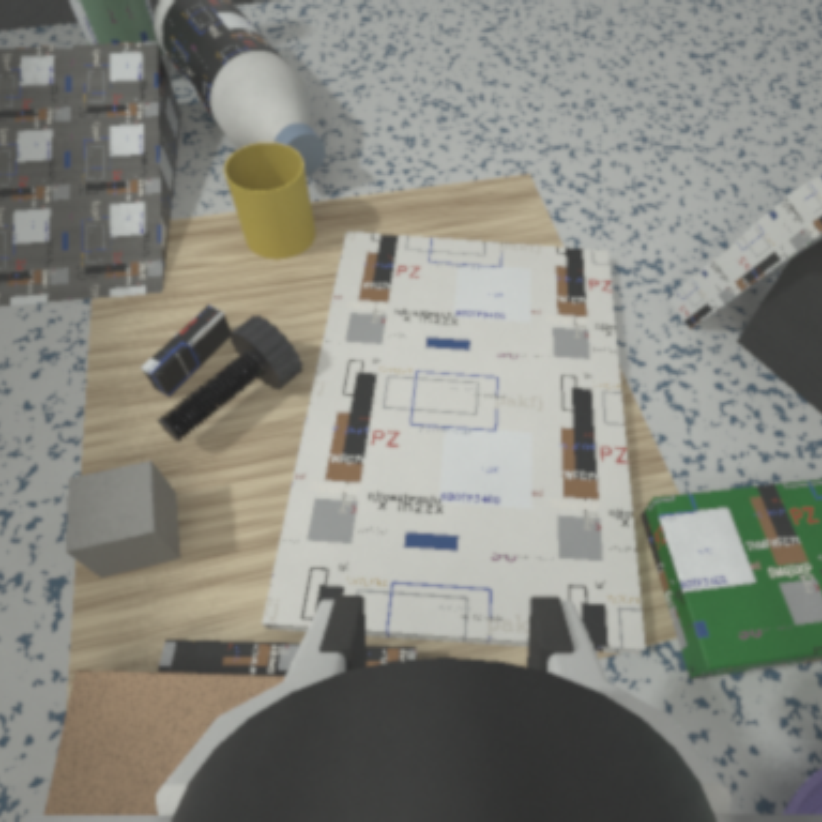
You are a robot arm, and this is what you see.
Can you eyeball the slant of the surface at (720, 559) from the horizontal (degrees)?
0 deg.
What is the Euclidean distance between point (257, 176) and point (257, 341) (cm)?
13.6 centimetres.
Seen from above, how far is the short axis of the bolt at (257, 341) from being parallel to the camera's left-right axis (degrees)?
43 deg.
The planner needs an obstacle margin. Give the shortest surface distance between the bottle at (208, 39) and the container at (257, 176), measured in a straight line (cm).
0.7 centimetres.
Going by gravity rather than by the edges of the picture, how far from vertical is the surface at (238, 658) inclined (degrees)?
90 deg.
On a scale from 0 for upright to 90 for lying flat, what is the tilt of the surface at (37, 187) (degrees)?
74 deg.
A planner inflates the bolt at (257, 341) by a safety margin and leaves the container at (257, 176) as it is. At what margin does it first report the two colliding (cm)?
6.9 centimetres.
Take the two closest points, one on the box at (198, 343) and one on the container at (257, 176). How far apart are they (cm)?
5.9 centimetres.
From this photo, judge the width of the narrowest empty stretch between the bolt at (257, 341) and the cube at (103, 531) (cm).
1.9 centimetres.
